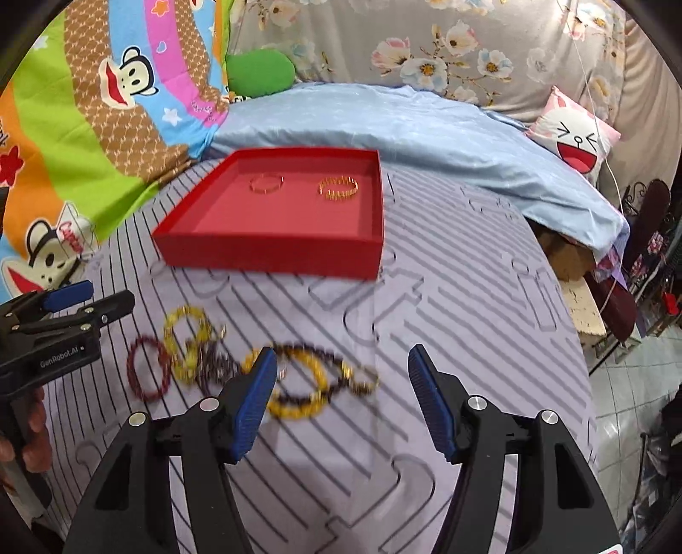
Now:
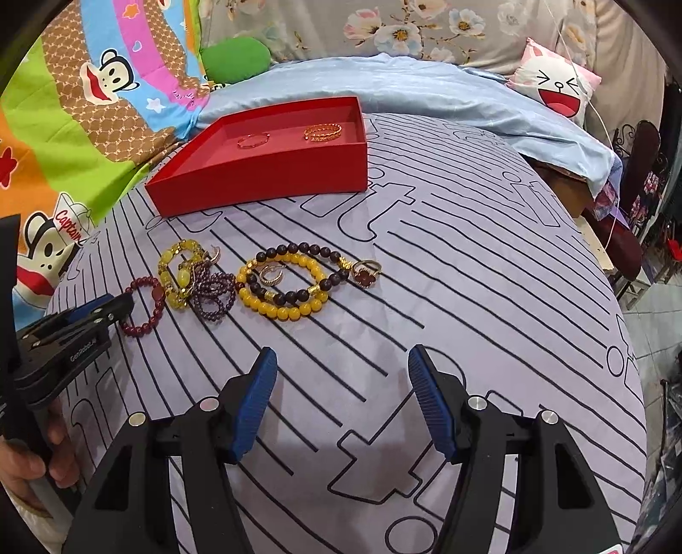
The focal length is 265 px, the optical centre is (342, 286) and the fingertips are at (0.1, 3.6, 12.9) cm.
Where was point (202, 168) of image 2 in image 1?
[211, 234]
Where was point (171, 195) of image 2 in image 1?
[178, 248]
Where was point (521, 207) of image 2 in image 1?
[522, 308]
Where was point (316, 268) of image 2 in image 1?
[319, 372]
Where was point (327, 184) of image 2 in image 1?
[338, 268]
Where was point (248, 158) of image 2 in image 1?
[260, 235]
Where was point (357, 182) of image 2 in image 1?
[367, 272]
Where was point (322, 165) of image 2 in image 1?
[334, 254]
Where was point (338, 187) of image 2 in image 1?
[348, 273]
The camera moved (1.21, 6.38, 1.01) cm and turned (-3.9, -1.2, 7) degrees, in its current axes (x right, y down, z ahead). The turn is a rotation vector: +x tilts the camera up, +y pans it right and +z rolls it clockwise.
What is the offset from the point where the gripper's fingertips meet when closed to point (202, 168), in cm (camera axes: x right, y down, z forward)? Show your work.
Same point in image 1: (211, 234)
Lens distortion: too large to triangulate
Depth by eye ~ 20.7 cm
Right of the camera ~ -13.3 cm
Down from the camera ~ -11.2 cm
Offset = (right, down, depth) - fingertips = (-13.3, -11.2, 20.7) - (0.1, 3.6, 12.9) = (-13.4, -14.8, 7.8) cm
Between the fingers? no
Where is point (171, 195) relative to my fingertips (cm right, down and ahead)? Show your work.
Same point in image 1: (178, 248)
Lens distortion: too large to triangulate
Depth by eye ~ 22.7 cm
Right of the camera ~ -18.3 cm
Down from the camera ~ -9.8 cm
Offset = (right, down, depth) - fingertips = (-18.3, -9.8, 22.7) - (0.1, 3.6, 12.9) = (-18.4, -13.4, 9.8) cm
Between the fingers? no
